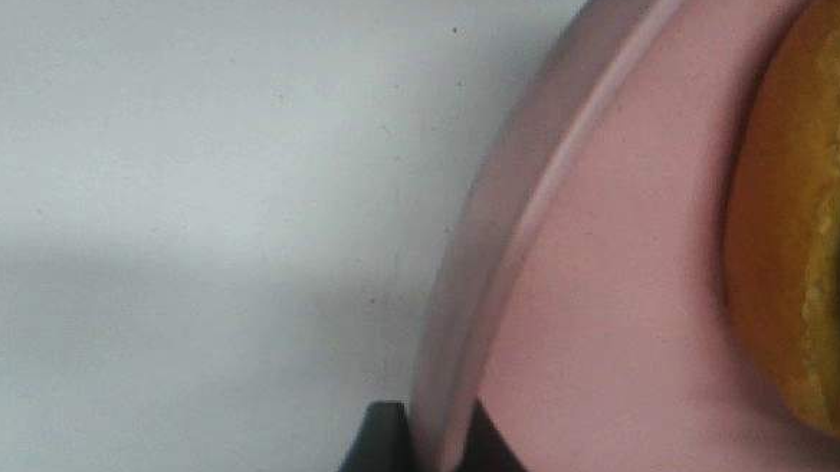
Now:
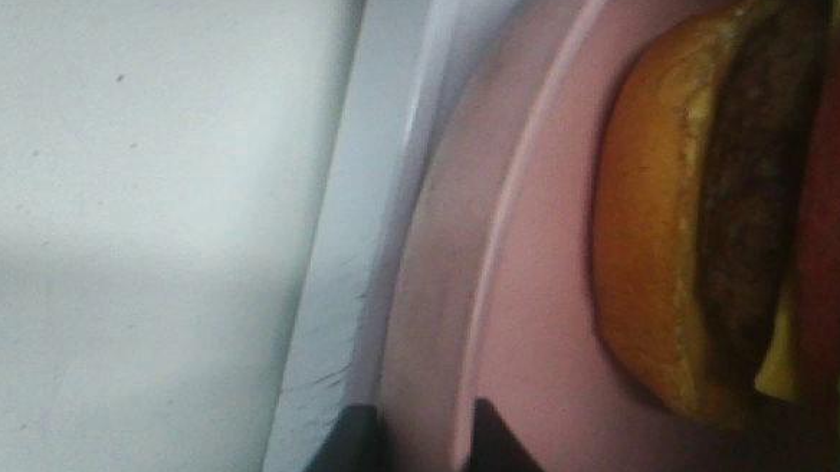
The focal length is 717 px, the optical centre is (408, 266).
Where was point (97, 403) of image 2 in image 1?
[422, 287]
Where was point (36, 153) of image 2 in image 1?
[396, 78]
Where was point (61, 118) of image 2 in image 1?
[414, 50]
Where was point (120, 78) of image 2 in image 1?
[455, 19]
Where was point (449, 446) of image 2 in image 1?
moved
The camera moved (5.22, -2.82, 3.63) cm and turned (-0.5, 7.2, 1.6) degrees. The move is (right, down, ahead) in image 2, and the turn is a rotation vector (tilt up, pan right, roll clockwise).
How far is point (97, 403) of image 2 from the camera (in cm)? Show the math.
Same point in image 1: (422, 287)
Lens distortion: small
Without the rotation = (422, 287) rotated by (0.5, -7.2, -1.6) degrees = (332, 282)
Shift in x = 332 - 97 = 235 px
Pixels from centre = 332 - 408 = -76 px
Depth = (focal length · move right - pixels from centre · move ahead) / shift = (717 · 5.22 - (-76) · 3.63) / 235 = (3742.74 - (-275.88)) / 235 = 4018.62 / 235 = 17.1 cm
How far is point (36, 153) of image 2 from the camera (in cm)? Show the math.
Same point in image 1: (396, 78)
Lens distortion: small
Without the rotation = (396, 78) rotated by (0.5, -7.2, -1.6) degrees = (300, 71)
Shift in x = 300 - 36 = 264 px
Pixels from centre = 300 - 408 = -108 px
Depth = (focal length · move right - pixels from centre · move ahead) / shift = (717 · 5.22 - (-108) · 3.63) / 264 = (3742.74 - (-392.04)) / 264 = 4134.78 / 264 = 15.7 cm
